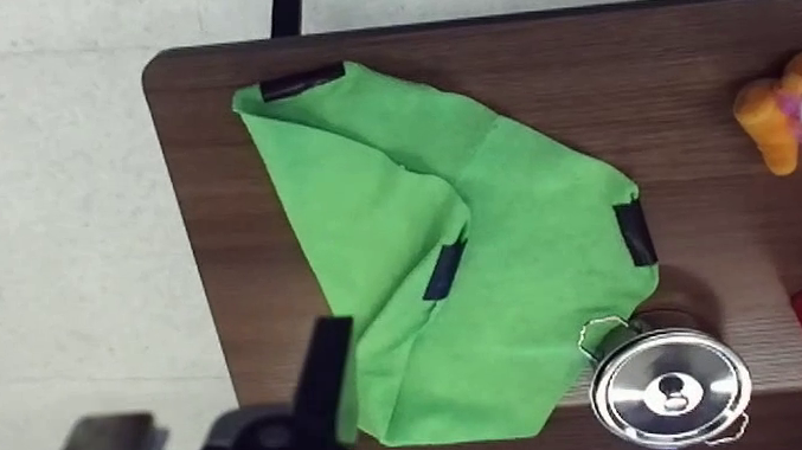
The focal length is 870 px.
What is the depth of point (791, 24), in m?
0.458
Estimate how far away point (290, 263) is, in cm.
56.4
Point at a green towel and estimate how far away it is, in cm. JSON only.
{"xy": [409, 173], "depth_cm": 51.4}
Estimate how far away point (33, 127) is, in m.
1.309
